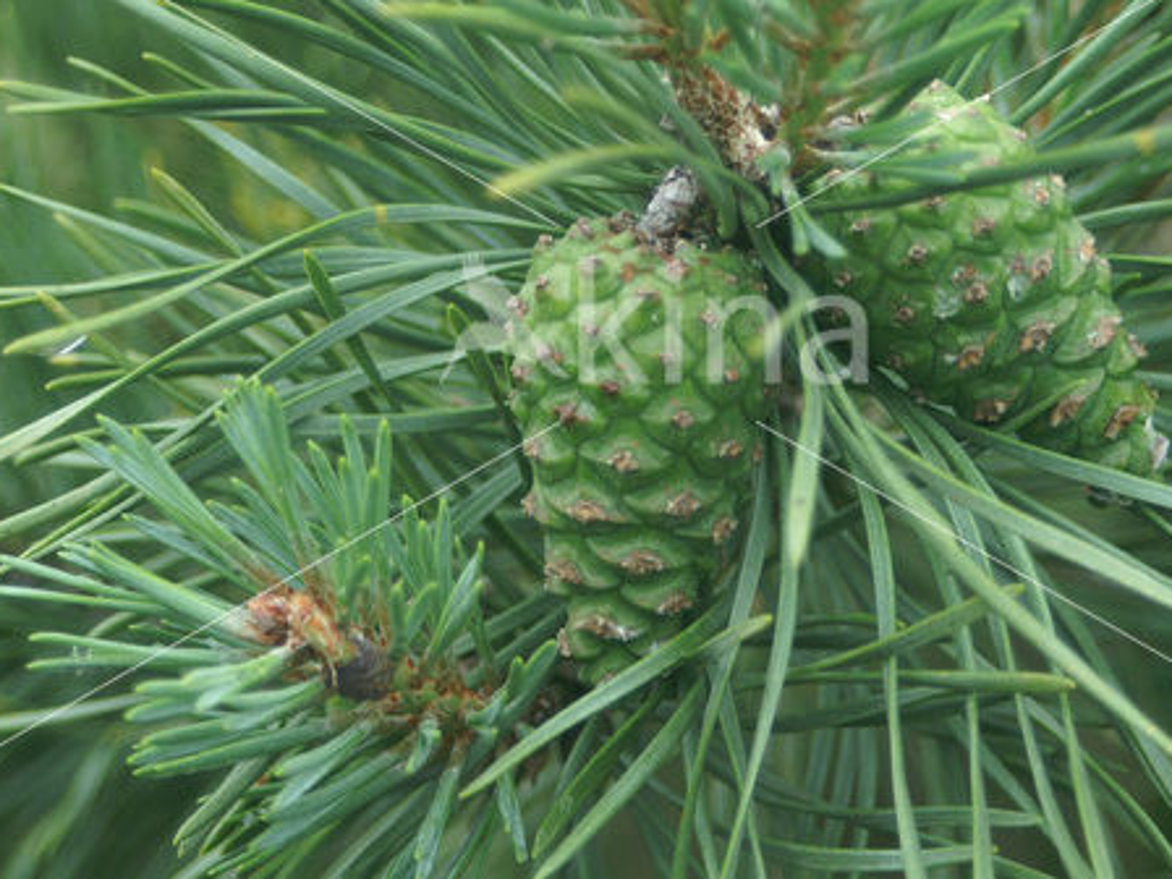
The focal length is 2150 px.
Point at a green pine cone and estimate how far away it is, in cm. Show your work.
Position in the image: (637, 427)
Edge pixels: (621, 668), (631, 223)
Span in pixels = sqrt((631 - 621)**2 + (668 - 223)**2) = 445 px
Physical span ~ 4.2 cm
Distance from the camera = focal length * physical span / span in pixels = 2150 * 4.2 / 445 = 20.3 cm
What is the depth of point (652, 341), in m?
0.201
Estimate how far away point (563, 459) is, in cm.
20.3
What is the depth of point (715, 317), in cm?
20.2
